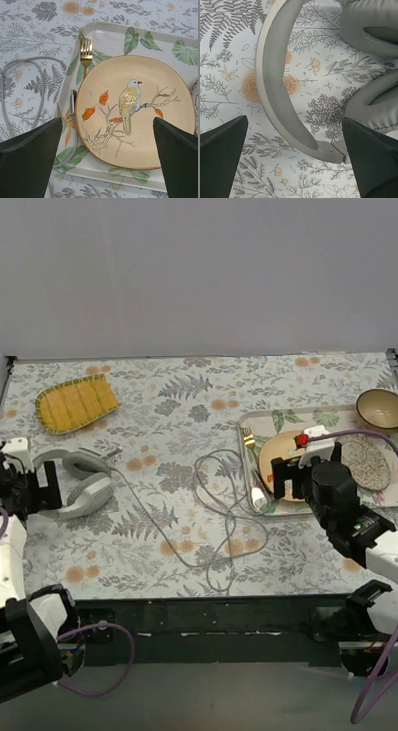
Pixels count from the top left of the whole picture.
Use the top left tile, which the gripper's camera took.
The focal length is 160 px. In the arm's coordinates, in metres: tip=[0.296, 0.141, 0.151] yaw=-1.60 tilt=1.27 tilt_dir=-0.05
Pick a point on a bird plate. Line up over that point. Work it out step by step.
Bird plate: at (135, 109)
Where the gripper would land: (102, 141)
Error right in the image ≈ 0.056 m
Error up in the image ≈ 0.057 m
Image right, in the arm's axes = (cos(yaw), sin(yaw)) = (cos(-1.60), sin(-1.60)) = (-0.029, -1.000)
Image up, in the arm's axes = (-sin(yaw), cos(yaw)) = (1.000, -0.029)
Move = error right · image right + error up · image up = 0.056 · (-0.029, -1.000) + 0.057 · (1.000, -0.029) = (0.055, -0.058) m
Target = tip + move = (0.296, 0.141) + (0.055, -0.058) = (0.351, 0.083) m
Length of the move = √(0.055² + (-0.058)²) = 0.080 m
Lined up before moving (within 0.02 m)? 0.080 ≥ 0.02, so no
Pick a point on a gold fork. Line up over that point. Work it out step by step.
Gold fork: at (85, 51)
Where the gripper would land: (102, 141)
Error right in the image ≈ -0.038 m
Error up in the image ≈ 0.176 m
Image right, in the arm's axes = (cos(yaw), sin(yaw)) = (cos(-1.60), sin(-1.60)) = (-0.029, -1.000)
Image up, in the arm's axes = (-sin(yaw), cos(yaw)) = (1.000, -0.029)
Move = error right · image right + error up · image up = -0.038 · (-0.029, -1.000) + 0.176 · (1.000, -0.029) = (0.177, 0.033) m
Target = tip + move = (0.296, 0.141) + (0.177, 0.033) = (0.473, 0.174) m
Length of the move = √(0.177² + 0.033²) = 0.180 m
Lined up before moving (within 0.02 m)? 0.180 ≥ 0.02, so no
